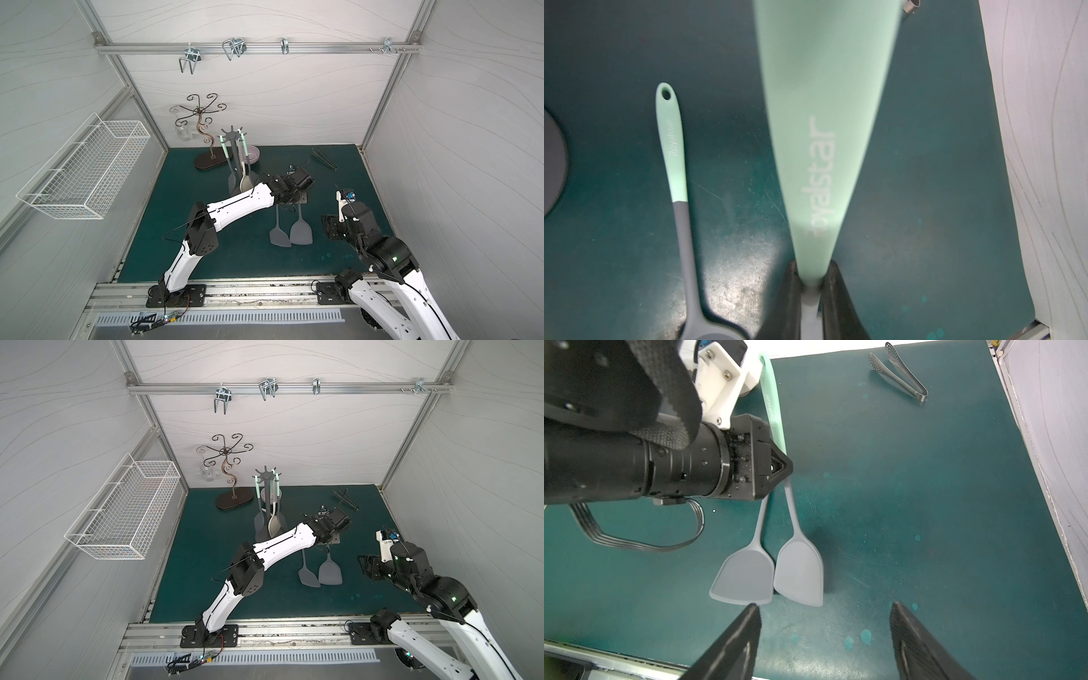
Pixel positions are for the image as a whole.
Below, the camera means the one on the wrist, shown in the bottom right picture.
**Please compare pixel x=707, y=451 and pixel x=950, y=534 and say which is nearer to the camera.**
Pixel x=707, y=451.

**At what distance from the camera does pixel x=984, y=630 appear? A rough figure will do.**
28 cm.

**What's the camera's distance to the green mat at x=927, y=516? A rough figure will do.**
35 cm.

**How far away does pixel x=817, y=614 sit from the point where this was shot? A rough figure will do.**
32 cm.

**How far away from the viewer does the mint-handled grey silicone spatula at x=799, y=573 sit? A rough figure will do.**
33 cm.

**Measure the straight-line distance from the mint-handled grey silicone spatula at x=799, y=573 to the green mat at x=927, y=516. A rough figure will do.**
25 cm.

